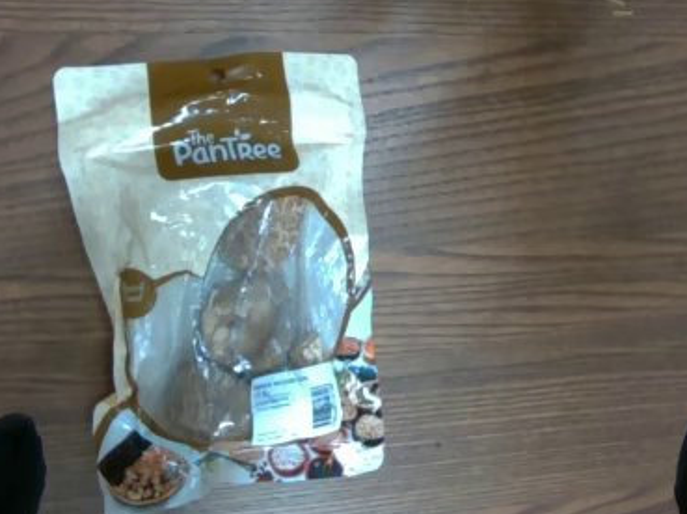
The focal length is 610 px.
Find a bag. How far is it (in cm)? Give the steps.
Location: (213, 144)
Edges: (206, 61), (239, 482)
Size in pixels = sqrt((239 - 206)**2 + (482 - 61)**2) = 422 px
Physical size ~ 21.5 cm
Distance from the camera = focal length * physical size / size in pixels = 610 * 21.5 / 422 = 31.1 cm
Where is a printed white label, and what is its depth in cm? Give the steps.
Location: (296, 395)
Edges: (252, 413), (338, 396)
Size in pixels = sqrt((338 - 252)**2 + (413 - 396)**2) = 88 px
Physical size ~ 4.6 cm
Distance from the camera = focal length * physical size / size in pixels = 610 * 4.6 / 88 = 31.9 cm
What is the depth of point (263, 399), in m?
0.307
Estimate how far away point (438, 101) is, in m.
0.347
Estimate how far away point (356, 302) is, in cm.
32.7
